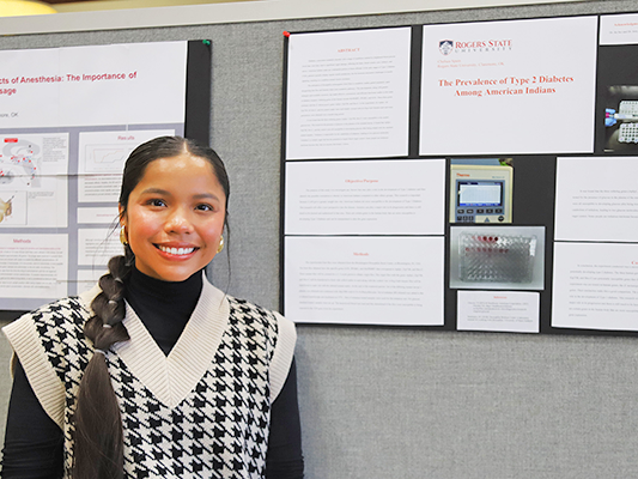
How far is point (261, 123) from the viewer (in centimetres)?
113

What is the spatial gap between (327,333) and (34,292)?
0.66 m

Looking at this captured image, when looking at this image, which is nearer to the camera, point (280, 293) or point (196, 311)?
point (196, 311)

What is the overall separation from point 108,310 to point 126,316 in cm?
3

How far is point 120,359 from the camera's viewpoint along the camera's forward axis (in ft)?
2.79

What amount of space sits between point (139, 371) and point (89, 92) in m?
0.66

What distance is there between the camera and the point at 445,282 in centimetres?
106

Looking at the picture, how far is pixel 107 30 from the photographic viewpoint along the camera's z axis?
1178mm

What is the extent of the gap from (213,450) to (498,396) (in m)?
0.56

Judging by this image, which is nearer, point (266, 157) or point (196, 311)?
point (196, 311)

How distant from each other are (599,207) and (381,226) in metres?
0.42

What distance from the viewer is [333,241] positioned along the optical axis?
1092mm

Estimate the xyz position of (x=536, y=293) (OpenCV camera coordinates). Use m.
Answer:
(0.43, 0.11, 1.03)

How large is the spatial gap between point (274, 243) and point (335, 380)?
0.31 metres

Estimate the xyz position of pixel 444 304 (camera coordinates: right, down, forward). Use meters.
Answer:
(0.26, 0.13, 1.06)

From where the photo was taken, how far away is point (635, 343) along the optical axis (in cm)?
100

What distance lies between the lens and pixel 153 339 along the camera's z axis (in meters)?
0.88

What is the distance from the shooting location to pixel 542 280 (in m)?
1.02

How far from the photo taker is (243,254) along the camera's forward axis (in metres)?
1.13

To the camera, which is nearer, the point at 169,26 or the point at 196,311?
the point at 196,311

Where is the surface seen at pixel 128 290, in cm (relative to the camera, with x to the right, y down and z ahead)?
(-32, 9, 90)
